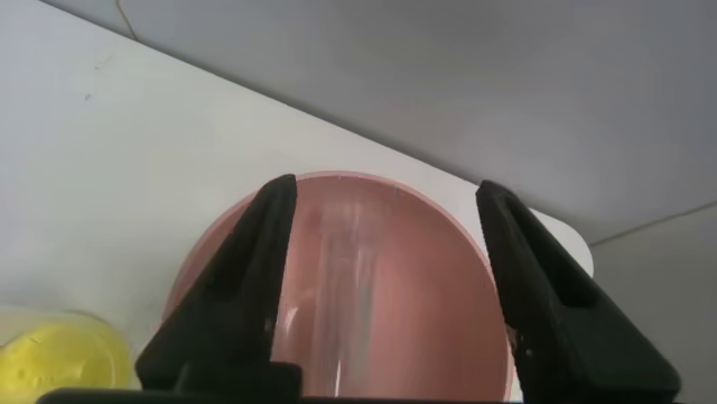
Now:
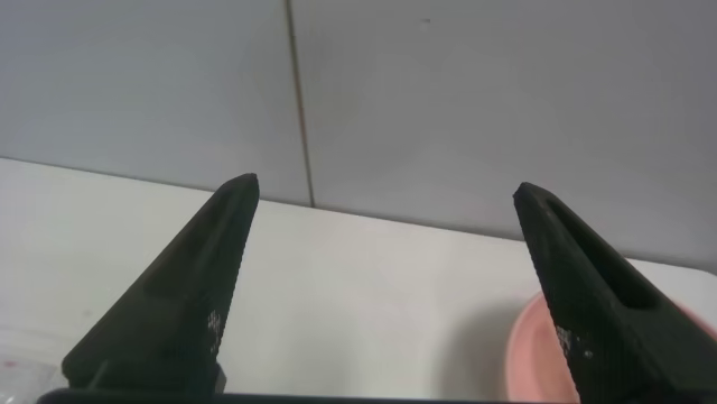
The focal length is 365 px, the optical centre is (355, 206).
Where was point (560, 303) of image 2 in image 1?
on the gripper
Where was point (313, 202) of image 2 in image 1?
[134, 34]
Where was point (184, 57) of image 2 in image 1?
out of view
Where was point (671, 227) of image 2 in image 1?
[528, 154]
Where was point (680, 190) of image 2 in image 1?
[533, 97]
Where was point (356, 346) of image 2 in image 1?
[108, 203]
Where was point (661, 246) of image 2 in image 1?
[520, 180]
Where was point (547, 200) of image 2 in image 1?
on the gripper
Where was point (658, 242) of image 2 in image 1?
[516, 174]
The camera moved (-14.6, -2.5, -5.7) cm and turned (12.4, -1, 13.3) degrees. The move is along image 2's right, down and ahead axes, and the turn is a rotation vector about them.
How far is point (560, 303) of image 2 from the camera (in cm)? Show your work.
Same point in image 1: it moves with the camera, so can't triangulate
Depth by eye ≈ 9.4 cm
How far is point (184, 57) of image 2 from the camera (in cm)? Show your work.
Same point in image 1: out of view, so can't triangulate
Depth by eye ≈ 24.1 cm
